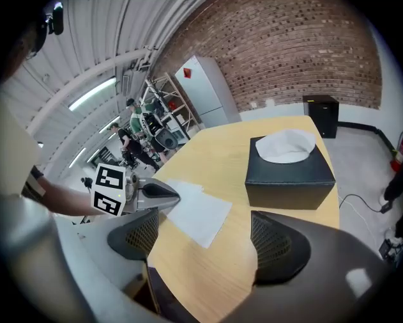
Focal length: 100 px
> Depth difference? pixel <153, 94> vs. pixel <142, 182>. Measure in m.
That's about 2.22 m.
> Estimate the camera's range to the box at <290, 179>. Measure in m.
Estimated at 0.08 m.
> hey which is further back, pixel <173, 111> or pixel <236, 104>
That would be pixel <173, 111>.
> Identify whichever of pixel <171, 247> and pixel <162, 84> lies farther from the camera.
Pixel <162, 84> is deeper.
